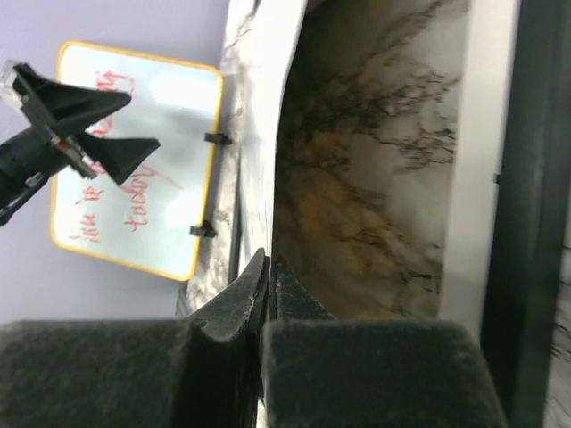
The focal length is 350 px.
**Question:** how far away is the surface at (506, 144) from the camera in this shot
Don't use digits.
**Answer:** fifteen centimetres

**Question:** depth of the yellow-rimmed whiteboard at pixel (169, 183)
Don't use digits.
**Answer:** fifty-seven centimetres

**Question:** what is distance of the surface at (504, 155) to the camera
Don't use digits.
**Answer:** fifteen centimetres

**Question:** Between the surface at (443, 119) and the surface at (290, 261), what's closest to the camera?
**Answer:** the surface at (443, 119)

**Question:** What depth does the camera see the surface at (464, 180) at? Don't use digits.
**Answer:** seventeen centimetres

